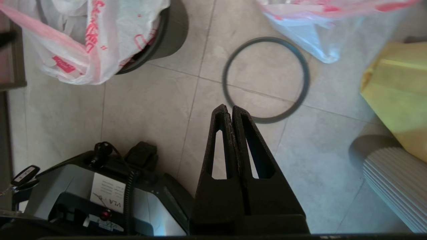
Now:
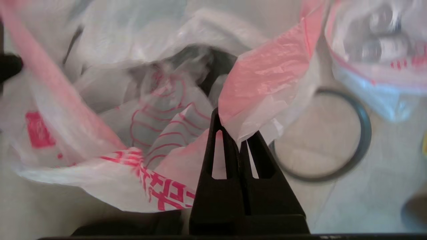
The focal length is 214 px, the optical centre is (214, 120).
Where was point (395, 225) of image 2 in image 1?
[344, 163]
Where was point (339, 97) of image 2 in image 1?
[279, 45]
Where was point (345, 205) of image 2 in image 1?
[297, 145]
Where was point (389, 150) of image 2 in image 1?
[331, 92]
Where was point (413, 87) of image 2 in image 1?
[305, 17]
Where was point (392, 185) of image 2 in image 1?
[338, 126]
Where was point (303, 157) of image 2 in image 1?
[254, 100]
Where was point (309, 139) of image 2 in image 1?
[258, 84]
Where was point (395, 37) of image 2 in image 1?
out of view
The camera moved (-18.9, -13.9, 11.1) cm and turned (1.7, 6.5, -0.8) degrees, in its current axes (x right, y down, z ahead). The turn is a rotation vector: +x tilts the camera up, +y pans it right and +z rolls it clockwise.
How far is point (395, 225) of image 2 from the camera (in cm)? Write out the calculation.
In image 1: (344, 163)
Lens distortion: too large to triangulate
Depth by eye ≈ 62.4 cm
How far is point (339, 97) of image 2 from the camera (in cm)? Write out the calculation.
In image 1: (279, 45)
Lens distortion: small
Without the rotation = (279, 45) rotated by (-1.7, -6.5, 0.8) degrees = (254, 55)
Shift in x = 254 − 339 = -85 px
Pixels from centre = 254 − 214 = 40 px
Depth = (focal length × move right − pixels from centre × move ahead) ÷ shift = (214 × (-18.9) − 40 × 11.1) ÷ (-85) = (-4044.6 − 444) ÷ (-85) = -4488.6 ÷ (-85) = 52.8 cm
